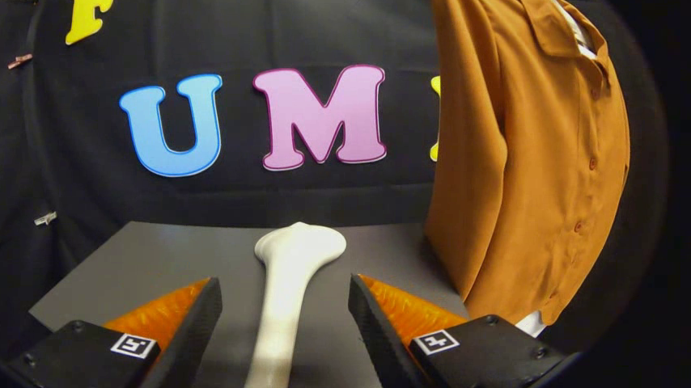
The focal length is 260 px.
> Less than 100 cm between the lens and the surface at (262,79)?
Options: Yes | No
Yes
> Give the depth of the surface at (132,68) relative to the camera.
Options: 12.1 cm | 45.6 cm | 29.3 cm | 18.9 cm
45.6 cm
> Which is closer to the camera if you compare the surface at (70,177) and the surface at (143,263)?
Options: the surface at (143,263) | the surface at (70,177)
the surface at (143,263)
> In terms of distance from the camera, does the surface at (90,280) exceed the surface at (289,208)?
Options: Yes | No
No
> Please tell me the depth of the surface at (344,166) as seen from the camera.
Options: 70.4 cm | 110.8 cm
70.4 cm
